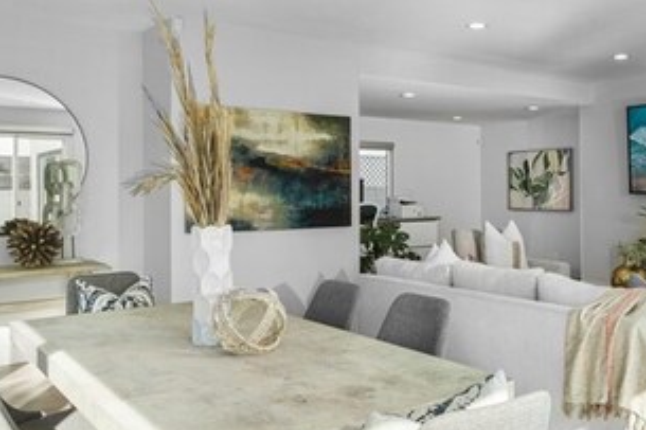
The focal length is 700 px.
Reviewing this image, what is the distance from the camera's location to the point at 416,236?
9884mm

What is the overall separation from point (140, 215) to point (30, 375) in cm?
131

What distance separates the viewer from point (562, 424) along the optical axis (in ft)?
10.3

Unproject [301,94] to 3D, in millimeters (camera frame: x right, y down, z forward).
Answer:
(-138, -908, 5391)

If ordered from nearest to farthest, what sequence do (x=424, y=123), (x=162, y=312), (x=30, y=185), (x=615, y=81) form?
(x=162, y=312)
(x=30, y=185)
(x=615, y=81)
(x=424, y=123)

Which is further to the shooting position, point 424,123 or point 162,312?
point 424,123

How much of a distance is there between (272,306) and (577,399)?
144 centimetres

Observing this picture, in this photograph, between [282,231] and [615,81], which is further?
[615,81]

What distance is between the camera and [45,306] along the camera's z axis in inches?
201

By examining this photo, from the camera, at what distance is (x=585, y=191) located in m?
7.57

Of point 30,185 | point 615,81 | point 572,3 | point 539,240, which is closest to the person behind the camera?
point 572,3

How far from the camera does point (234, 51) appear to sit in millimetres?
5093

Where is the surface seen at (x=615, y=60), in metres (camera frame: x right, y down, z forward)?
(2.65, -1.41, 6.07)

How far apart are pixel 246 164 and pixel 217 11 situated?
1056mm

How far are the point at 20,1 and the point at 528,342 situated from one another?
147 inches

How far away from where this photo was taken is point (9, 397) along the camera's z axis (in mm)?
4447

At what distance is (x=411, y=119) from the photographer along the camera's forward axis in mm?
9825

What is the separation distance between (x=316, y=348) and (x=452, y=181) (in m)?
8.94

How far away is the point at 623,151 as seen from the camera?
7106 mm

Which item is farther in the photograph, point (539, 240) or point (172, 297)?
point (539, 240)

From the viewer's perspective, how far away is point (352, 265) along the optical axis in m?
5.65

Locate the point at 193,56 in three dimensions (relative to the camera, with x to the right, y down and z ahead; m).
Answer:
(-0.85, -1.08, 4.99)

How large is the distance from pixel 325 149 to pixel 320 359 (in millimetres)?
3452
